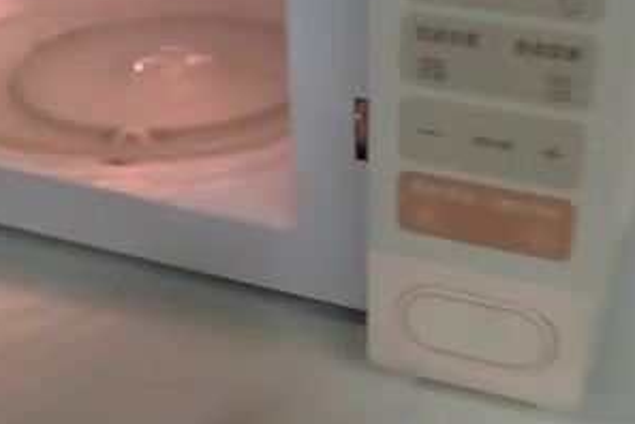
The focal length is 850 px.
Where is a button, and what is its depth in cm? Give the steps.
Position in the image: (484, 328)
Edge pixels: (400, 311), (556, 346)
Size in the image = sqrt((556 - 400)^2 + (346 - 311)^2) = 160 px
True size ≈ 5.6 cm
Depth = focal length * true size / size in the image = 850 * 5.6 / 160 = 29.8 cm
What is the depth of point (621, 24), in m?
0.233
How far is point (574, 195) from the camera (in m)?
0.261
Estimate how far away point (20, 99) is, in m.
0.431
